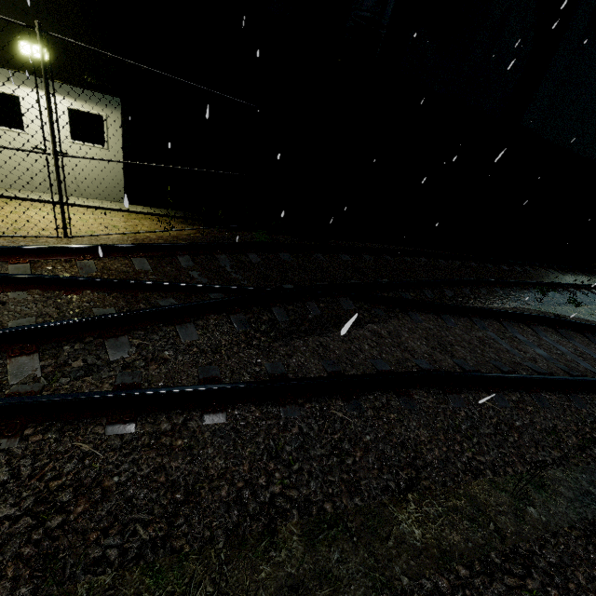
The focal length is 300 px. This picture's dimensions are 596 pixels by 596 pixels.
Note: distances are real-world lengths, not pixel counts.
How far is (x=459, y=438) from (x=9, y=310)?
5180mm

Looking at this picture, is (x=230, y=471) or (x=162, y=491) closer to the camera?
(x=162, y=491)

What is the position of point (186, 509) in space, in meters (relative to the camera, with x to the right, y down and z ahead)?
(-0.79, 1.51, 2.12)

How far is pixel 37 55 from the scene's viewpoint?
20.1ft

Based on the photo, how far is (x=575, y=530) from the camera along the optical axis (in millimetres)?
2693

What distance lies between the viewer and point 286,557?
207 cm

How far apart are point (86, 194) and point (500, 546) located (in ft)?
33.3

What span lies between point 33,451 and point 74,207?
7.13m

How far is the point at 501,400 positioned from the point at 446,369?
2.41 feet

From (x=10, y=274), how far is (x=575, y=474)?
696 cm

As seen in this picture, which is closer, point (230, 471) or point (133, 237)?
point (230, 471)

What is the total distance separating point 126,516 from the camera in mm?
1998

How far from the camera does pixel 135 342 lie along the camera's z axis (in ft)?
10.7

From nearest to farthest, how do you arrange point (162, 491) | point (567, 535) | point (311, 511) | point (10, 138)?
point (162, 491), point (311, 511), point (567, 535), point (10, 138)

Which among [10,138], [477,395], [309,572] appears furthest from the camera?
[10,138]

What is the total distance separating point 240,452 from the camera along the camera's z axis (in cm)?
254

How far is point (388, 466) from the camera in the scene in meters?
2.80

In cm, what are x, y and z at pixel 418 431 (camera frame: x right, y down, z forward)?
(130, 144, 320)

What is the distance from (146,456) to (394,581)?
6.59 ft

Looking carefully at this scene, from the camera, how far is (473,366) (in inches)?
180

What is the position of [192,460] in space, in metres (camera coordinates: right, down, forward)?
(-0.84, 1.30, 2.38)

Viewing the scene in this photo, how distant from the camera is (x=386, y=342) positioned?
4645 mm

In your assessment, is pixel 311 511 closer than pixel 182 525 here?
No
